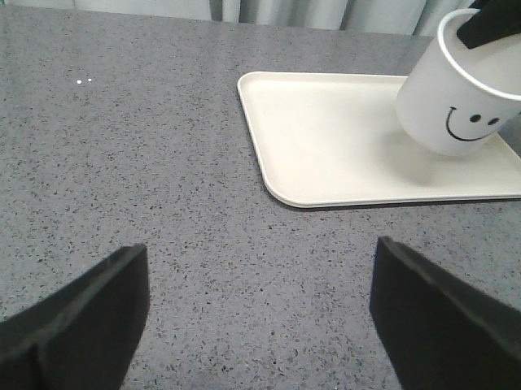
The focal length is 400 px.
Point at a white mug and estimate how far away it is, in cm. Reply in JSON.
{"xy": [460, 93], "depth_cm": 29.6}
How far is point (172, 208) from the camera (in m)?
0.338
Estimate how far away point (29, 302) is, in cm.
26.4
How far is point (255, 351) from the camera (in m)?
0.265
